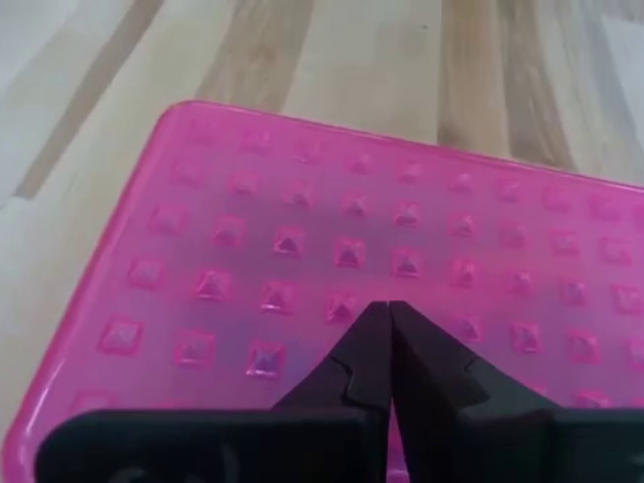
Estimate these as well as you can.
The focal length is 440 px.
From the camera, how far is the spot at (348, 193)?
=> 135mm
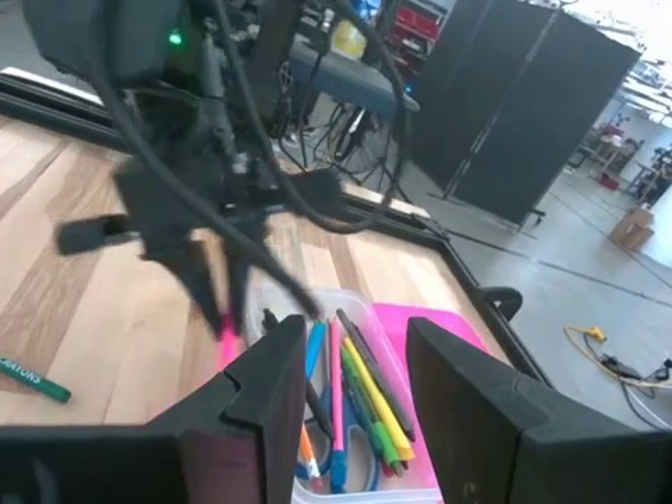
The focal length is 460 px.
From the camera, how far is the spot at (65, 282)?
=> 371mm
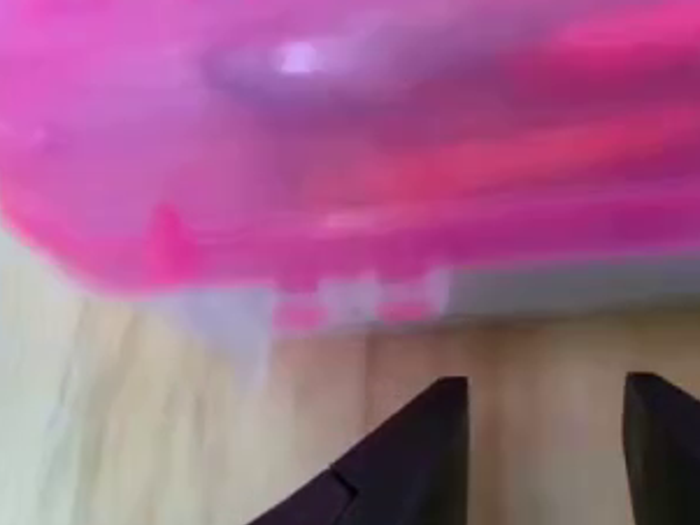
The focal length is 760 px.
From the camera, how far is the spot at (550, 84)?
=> 71mm
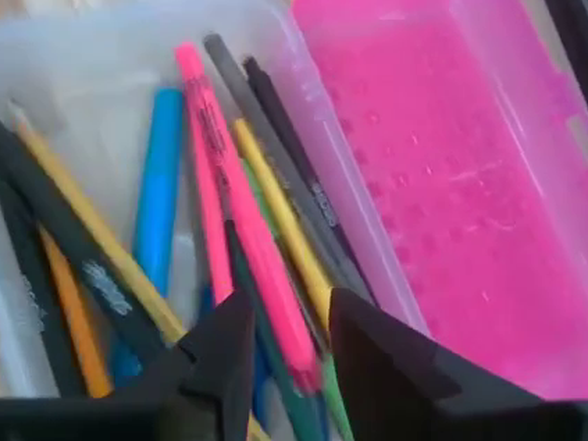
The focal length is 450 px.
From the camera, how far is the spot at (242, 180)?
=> 171mm
